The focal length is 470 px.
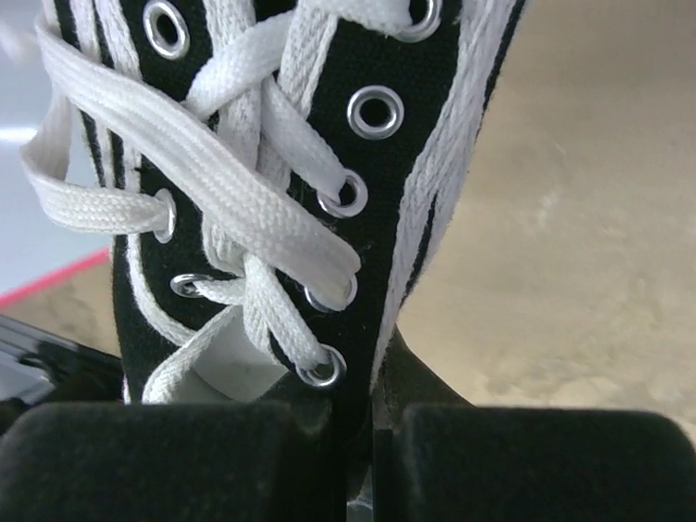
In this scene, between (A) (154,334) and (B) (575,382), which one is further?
(B) (575,382)

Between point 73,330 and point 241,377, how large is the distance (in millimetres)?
518

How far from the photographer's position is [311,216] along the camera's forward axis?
71 millimetres

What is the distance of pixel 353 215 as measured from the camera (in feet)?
0.24

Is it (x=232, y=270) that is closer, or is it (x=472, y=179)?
(x=232, y=270)

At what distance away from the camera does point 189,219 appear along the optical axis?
0.271 ft

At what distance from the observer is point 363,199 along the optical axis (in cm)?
7.2

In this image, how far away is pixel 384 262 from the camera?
3.00 inches

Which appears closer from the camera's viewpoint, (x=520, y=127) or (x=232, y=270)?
(x=232, y=270)

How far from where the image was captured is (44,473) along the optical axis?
32mm

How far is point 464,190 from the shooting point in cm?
25.3

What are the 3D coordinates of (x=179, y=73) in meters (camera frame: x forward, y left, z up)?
(0.071, 0.025, 0.028)

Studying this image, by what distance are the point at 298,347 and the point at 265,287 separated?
0.038 ft

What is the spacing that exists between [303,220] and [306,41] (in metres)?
0.02

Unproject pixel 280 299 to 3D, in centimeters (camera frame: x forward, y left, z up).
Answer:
(7.9, 1.1, -0.6)

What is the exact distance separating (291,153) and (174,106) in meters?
0.02

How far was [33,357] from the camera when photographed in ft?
1.95

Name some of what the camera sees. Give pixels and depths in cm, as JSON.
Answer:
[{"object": "top eyelets", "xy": [335, 380], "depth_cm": 8.1}]
